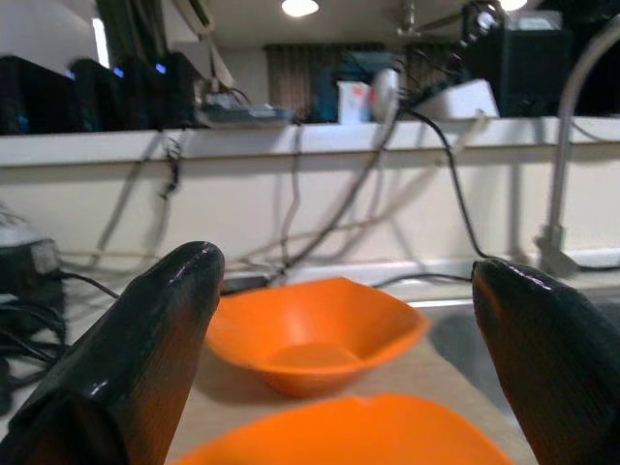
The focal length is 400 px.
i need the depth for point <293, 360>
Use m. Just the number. 0.379
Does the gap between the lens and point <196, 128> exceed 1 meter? no
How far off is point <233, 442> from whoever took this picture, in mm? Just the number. 260
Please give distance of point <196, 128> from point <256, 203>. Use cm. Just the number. 12.6
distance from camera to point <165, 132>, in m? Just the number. 0.497
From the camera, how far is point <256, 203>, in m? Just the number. 0.546
